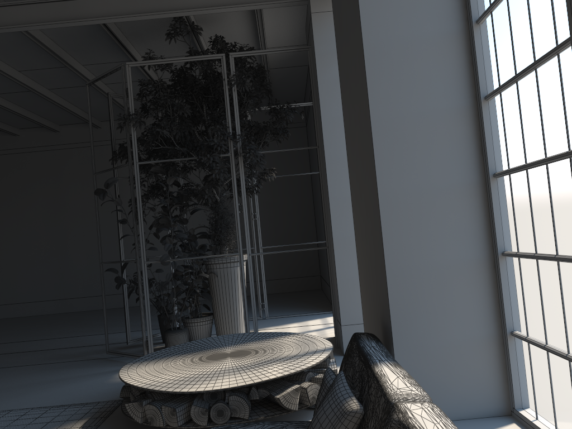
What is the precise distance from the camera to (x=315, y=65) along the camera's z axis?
17.2ft

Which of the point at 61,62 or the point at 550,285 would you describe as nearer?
the point at 550,285

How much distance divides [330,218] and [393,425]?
3.72 meters

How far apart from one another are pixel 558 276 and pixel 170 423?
245cm

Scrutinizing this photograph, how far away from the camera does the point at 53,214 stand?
37.5 feet

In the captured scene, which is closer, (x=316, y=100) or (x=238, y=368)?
(x=238, y=368)

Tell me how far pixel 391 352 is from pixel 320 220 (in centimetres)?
727

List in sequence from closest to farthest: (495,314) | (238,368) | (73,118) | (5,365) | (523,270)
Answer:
1. (523,270)
2. (495,314)
3. (238,368)
4. (5,365)
5. (73,118)

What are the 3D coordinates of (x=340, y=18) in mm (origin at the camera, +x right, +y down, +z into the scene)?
(347, -1248, 3157)

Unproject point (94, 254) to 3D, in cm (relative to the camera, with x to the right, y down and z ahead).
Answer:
(-440, 93, 1137)

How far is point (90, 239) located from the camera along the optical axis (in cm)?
1138

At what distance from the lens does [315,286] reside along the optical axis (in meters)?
11.3

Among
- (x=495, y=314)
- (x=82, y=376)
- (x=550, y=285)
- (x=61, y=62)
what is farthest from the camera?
(x=61, y=62)

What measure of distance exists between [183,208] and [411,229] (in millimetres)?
4697

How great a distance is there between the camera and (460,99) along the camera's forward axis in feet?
8.08

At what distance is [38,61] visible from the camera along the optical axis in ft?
25.1

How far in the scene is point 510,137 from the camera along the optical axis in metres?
2.21

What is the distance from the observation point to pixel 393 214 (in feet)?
8.00

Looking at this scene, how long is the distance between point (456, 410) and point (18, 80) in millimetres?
8167

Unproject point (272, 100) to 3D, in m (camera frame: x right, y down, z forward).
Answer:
(-0.29, -2.41, 10.47)

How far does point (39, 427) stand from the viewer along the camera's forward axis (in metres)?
3.80

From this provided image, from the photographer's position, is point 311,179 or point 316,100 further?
point 311,179

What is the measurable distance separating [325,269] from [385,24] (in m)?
7.38
